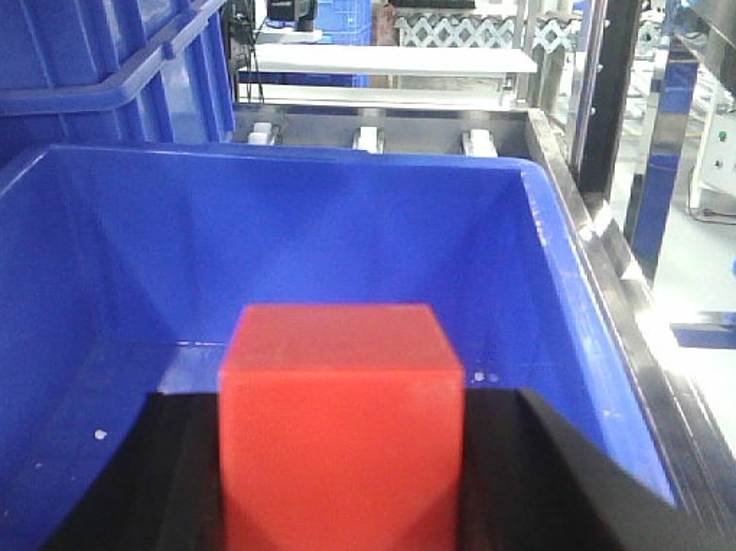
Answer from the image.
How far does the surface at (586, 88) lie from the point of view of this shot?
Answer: Roughly 80.8 cm.
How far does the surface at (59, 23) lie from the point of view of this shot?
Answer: Roughly 47.0 cm.
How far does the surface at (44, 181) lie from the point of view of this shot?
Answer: Roughly 47.4 cm.
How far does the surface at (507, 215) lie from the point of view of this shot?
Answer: Roughly 48.5 cm.
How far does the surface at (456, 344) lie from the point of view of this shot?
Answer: Roughly 55.5 cm.
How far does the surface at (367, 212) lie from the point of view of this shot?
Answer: Roughly 49.9 cm.
